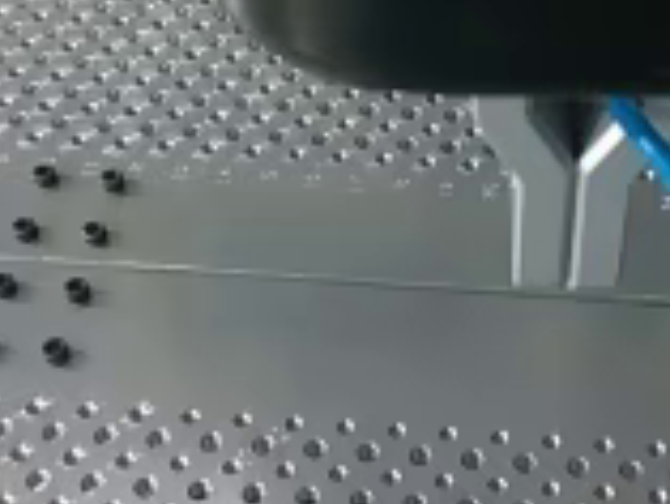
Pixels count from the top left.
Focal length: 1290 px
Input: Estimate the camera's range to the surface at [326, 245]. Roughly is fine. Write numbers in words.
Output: Fifty-six centimetres.
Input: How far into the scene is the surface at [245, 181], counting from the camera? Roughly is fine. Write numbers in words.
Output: Fifty-nine centimetres.
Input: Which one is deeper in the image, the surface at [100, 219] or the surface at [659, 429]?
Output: The surface at [100, 219].
